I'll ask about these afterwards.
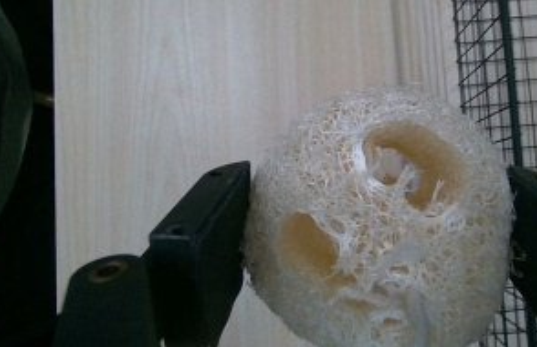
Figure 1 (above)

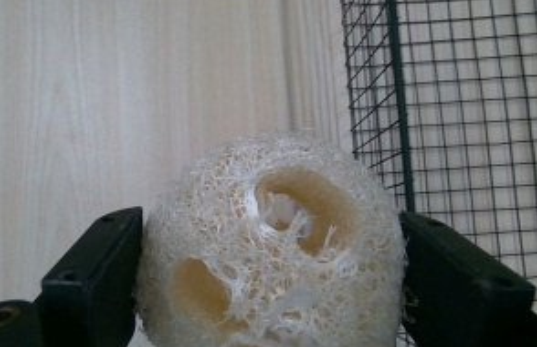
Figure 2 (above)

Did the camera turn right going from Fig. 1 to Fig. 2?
yes
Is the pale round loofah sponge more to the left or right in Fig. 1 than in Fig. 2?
right
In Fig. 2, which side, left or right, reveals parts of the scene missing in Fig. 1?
right
